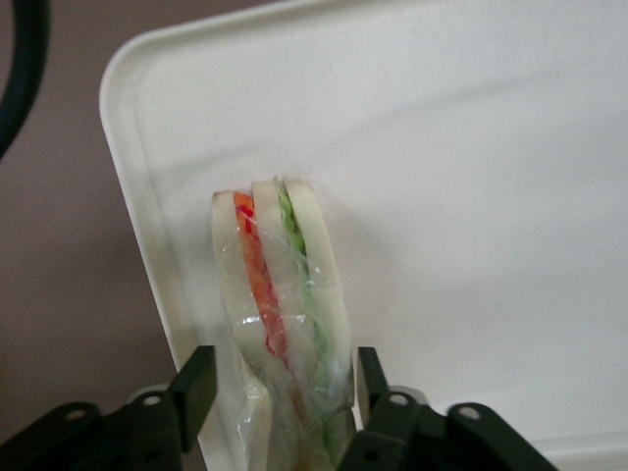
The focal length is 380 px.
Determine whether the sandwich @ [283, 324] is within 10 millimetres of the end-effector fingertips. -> Nope.
